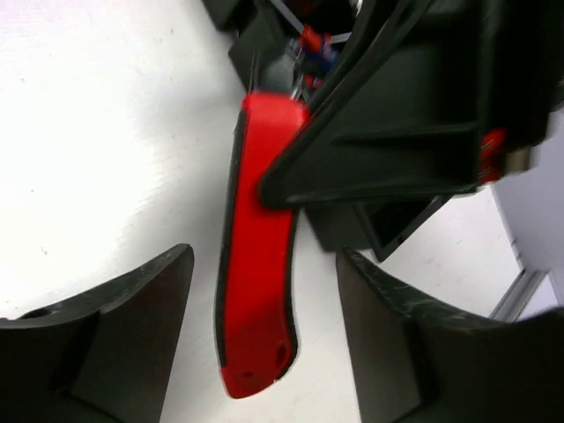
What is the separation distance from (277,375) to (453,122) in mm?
123

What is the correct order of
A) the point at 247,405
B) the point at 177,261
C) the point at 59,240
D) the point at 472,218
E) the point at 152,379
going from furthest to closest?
the point at 472,218 → the point at 247,405 → the point at 59,240 → the point at 177,261 → the point at 152,379

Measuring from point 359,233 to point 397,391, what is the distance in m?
0.23

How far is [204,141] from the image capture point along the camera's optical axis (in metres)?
0.31

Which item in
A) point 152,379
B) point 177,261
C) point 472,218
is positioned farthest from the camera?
point 472,218

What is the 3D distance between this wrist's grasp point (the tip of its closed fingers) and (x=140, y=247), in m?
0.15

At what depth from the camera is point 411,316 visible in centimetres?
7.3

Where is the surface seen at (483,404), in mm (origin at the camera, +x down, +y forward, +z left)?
(27, 48, -29)

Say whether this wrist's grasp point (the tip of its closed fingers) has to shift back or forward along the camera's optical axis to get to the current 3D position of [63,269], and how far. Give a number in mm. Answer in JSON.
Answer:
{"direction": "forward", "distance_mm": 87}

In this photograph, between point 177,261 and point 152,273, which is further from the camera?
point 177,261

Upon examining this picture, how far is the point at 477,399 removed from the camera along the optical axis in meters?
0.05

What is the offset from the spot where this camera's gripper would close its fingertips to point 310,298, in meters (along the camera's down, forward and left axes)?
(0.067, 0.197, -0.041)

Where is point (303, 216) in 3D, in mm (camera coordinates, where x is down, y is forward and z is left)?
(2, 355, -29)

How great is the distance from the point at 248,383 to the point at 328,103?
11.8cm

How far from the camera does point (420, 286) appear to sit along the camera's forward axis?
1.462 ft

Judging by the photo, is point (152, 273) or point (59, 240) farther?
point (59, 240)

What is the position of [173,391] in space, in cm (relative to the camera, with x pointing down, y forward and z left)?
(13.6, 26.4, 7.9)

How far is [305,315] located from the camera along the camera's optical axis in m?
0.34

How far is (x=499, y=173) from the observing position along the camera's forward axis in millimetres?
128

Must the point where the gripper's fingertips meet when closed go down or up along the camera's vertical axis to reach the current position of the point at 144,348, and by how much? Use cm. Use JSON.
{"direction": "down", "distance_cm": 2.1}

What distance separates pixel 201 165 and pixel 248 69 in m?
0.10

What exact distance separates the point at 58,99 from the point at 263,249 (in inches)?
8.47

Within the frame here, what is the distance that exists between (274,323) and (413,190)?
0.247 feet

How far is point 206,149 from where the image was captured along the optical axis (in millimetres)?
307

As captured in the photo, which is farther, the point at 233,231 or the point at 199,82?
the point at 199,82

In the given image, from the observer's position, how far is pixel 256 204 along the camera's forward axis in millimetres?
128

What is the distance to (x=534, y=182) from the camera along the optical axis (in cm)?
59.8
